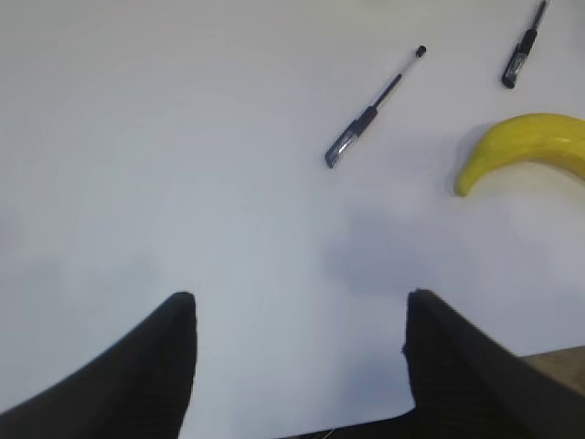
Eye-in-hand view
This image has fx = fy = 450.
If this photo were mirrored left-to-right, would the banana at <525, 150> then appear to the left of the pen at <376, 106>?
yes
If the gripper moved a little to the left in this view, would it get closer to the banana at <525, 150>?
no
